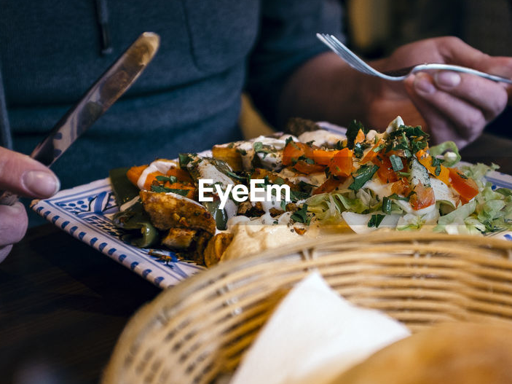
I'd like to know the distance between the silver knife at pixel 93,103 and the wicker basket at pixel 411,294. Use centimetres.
18.5 centimetres
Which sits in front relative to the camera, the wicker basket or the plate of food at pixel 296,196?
the wicker basket
